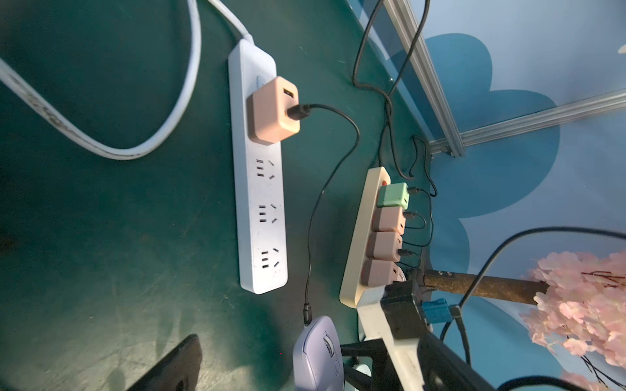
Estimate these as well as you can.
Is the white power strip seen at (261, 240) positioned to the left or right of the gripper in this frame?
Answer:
It's left for the white power strip seen at (261, 240).
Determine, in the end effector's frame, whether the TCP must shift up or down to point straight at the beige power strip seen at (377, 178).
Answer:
In the tool frame, pointing straight at the beige power strip seen at (377, 178) requires the gripper to move down.
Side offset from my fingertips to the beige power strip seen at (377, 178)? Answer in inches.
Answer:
About 4.9 in to the right.
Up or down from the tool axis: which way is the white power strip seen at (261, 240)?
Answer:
To aim directly at the white power strip seen at (261, 240), the end effector must shift, in its own frame, down.
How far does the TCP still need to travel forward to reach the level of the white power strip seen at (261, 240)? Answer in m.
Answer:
Around 0.113 m forward.
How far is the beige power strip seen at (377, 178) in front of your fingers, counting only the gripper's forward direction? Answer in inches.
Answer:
It's 12.6 in.
